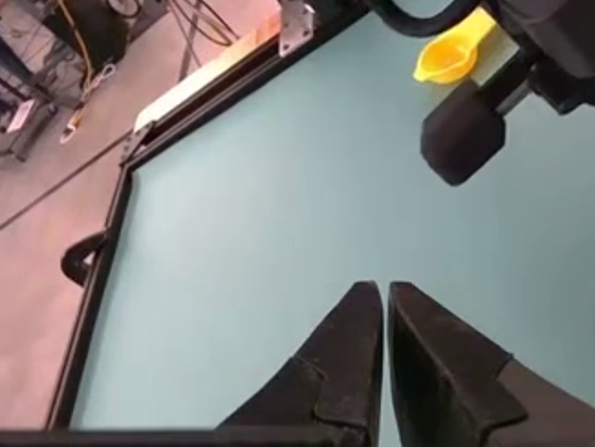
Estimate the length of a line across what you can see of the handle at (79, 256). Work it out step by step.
Physical size ≈ 6.7 cm
Edges: (69, 279), (91, 234)
Apparent size = √((91 − 69)² + (279 − 234)²) = 50 px
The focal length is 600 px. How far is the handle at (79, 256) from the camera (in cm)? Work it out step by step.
Distance from the camera = focal length × physical size / apparent size = 600 × 6.7 / 50 = 80.4 cm
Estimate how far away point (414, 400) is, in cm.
8.2
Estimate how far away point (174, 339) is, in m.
0.556
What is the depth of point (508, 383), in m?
0.067
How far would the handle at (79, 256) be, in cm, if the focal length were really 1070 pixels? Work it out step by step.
Distance from the camera = focal length × physical size / apparent size = 1070 × 6.7 / 50 = 143.4 cm
